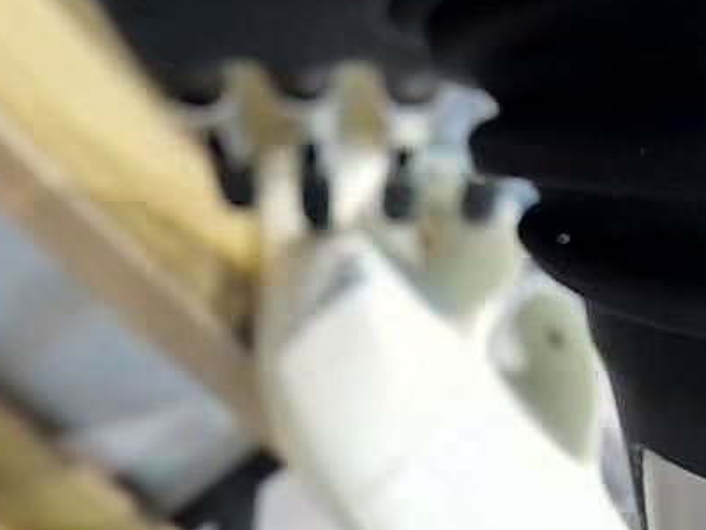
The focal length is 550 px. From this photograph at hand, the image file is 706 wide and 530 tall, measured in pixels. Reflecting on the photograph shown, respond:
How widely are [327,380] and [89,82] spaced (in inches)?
5.30

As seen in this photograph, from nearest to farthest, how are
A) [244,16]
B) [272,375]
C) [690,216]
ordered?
[690,216] < [244,16] < [272,375]

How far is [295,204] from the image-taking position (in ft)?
0.533

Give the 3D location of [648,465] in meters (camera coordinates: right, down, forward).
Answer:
(0.051, 0.034, 0.089)

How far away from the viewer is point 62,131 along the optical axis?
195mm

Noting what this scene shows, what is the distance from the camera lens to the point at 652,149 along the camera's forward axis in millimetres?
57

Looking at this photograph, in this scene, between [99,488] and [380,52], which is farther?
[99,488]

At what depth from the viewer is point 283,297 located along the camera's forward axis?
0.455 ft

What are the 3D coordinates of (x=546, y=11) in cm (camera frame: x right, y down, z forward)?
(2.1, -2.7, 6.2)

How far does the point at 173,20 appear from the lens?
92mm

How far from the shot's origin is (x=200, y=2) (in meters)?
0.088

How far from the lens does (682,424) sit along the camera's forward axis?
79 mm

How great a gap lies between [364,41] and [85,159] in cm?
14.1

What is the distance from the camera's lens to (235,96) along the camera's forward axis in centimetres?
12.2

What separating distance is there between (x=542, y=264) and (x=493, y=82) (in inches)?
1.02

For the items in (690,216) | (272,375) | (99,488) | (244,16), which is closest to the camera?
(690,216)

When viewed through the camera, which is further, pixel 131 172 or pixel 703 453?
pixel 131 172

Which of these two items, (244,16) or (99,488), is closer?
(244,16)

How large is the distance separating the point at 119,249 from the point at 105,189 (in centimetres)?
7.2

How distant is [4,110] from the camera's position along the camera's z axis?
18.5 cm

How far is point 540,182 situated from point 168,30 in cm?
6.4

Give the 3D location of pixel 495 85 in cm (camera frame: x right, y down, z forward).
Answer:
(1.8, -2.3, 7.3)

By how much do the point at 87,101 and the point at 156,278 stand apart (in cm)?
8.6
